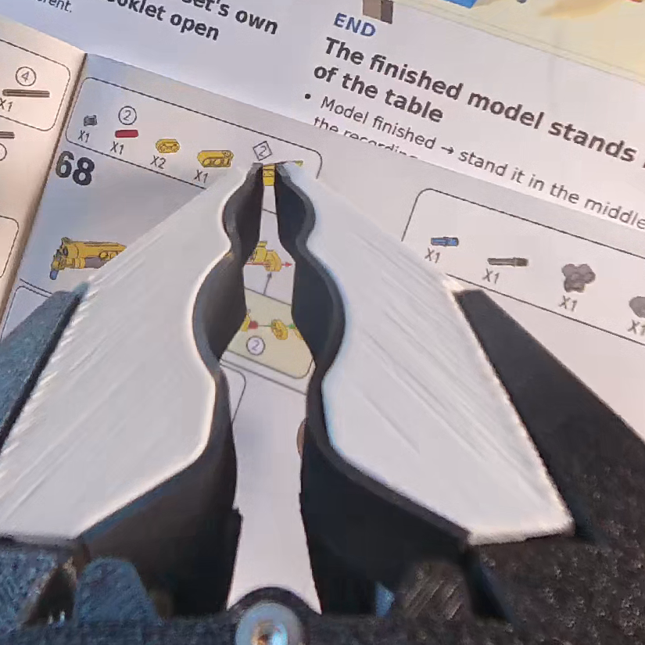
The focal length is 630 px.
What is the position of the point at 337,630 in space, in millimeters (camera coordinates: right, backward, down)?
(1, -57, 25)

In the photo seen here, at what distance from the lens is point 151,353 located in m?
0.084

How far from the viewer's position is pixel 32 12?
15.9cm

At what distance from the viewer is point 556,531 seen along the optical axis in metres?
0.070

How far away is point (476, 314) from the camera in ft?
0.308

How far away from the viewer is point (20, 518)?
2.60 inches

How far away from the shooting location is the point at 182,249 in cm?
10.2

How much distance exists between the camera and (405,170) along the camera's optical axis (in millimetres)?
152

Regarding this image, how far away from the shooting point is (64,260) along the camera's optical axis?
0.545 ft

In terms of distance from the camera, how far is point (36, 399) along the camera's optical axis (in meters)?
0.077

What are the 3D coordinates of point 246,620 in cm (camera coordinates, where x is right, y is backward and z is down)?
(-0.7, -5.7, 2.4)

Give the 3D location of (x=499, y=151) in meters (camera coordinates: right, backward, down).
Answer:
(0.042, -0.150, -0.042)
